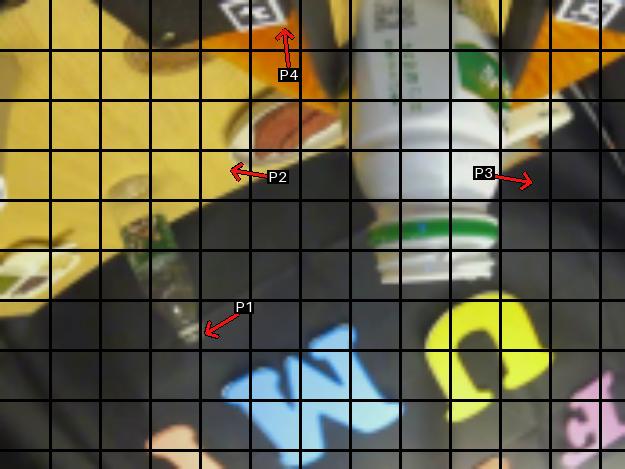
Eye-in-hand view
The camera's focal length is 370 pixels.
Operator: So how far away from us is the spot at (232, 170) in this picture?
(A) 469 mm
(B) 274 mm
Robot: A
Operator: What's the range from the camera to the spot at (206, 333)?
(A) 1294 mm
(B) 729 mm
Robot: B
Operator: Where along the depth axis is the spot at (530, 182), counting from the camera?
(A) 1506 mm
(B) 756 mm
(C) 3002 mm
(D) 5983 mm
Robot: B
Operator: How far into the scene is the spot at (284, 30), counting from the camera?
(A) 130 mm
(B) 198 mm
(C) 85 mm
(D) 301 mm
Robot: C
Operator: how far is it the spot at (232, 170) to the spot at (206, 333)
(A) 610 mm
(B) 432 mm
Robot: B
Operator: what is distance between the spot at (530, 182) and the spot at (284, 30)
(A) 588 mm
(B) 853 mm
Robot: B
